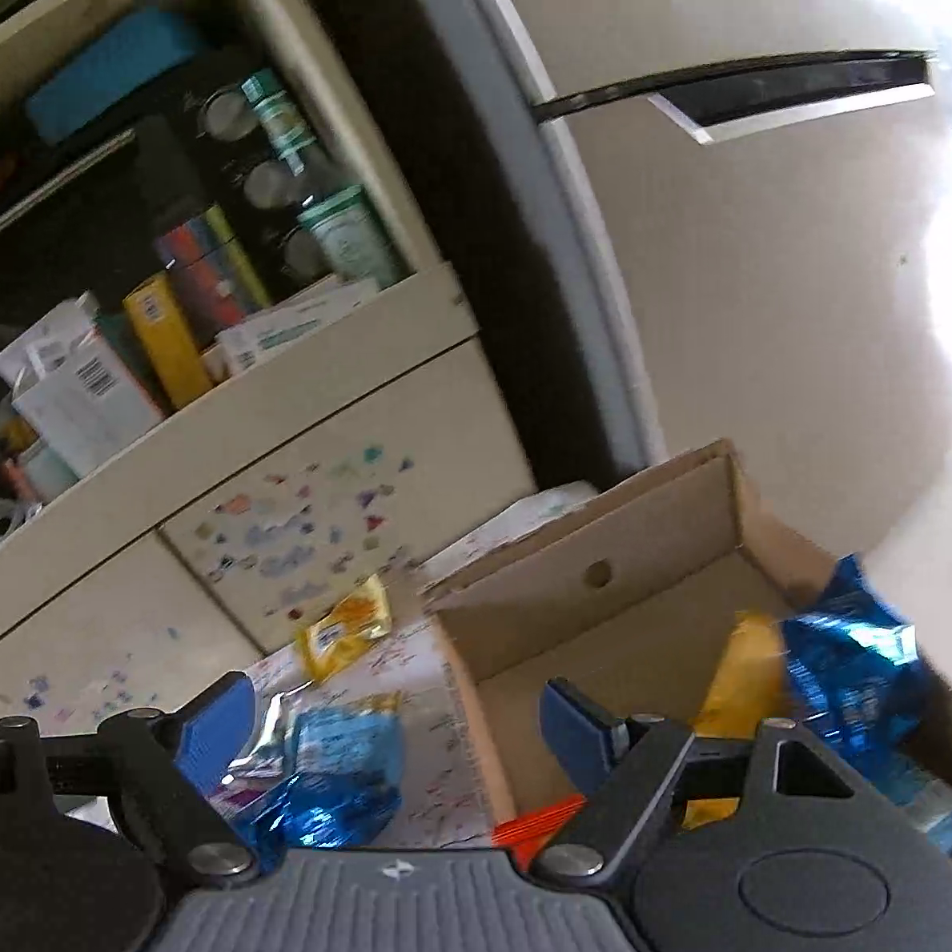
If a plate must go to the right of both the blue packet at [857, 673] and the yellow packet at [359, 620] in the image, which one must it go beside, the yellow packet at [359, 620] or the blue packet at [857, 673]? The blue packet
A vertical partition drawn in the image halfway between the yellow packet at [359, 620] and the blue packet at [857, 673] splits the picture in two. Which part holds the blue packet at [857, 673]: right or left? Right
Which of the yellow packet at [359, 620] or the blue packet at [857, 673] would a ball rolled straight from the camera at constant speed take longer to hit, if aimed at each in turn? The yellow packet
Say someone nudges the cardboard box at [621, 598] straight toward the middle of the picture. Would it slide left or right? Left
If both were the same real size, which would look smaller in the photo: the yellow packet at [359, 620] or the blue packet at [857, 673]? The yellow packet
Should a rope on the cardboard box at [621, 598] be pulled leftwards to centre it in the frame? Yes
